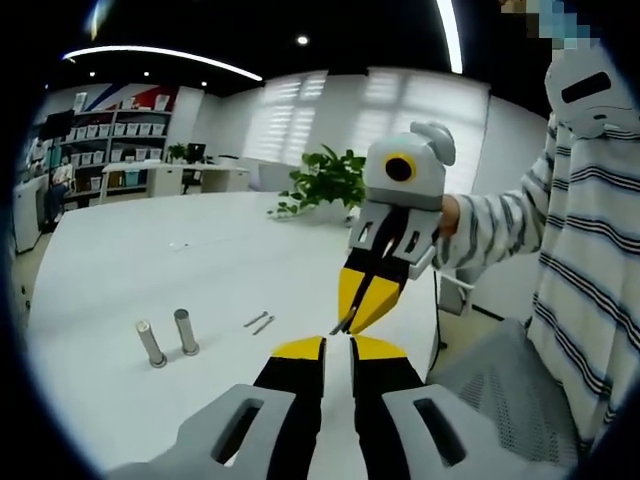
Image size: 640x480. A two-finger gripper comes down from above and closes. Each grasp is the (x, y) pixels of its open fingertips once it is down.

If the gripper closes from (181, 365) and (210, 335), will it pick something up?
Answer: No

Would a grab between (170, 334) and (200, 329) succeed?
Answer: Yes

